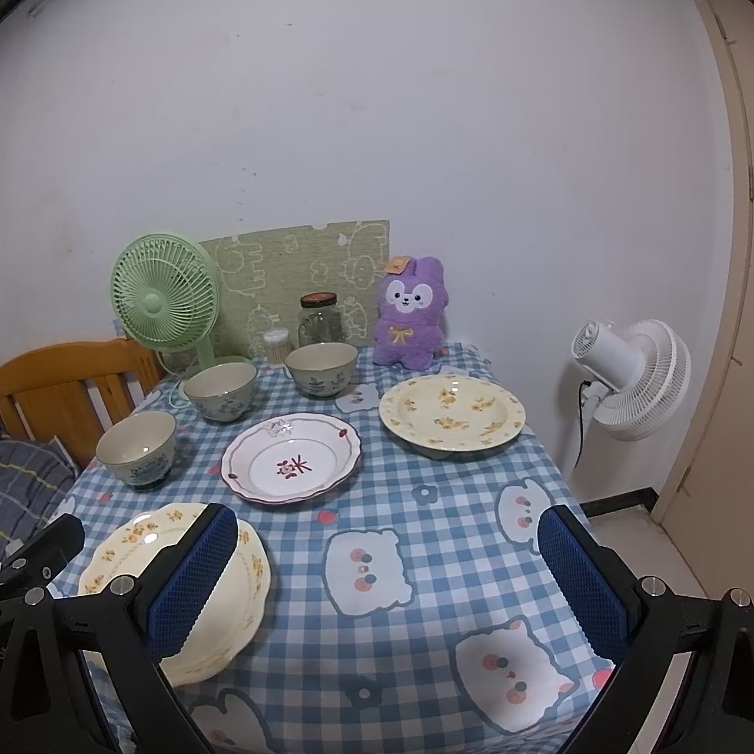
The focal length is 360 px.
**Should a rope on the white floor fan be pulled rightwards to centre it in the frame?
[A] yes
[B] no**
B

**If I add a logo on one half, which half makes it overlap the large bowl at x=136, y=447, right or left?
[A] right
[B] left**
B

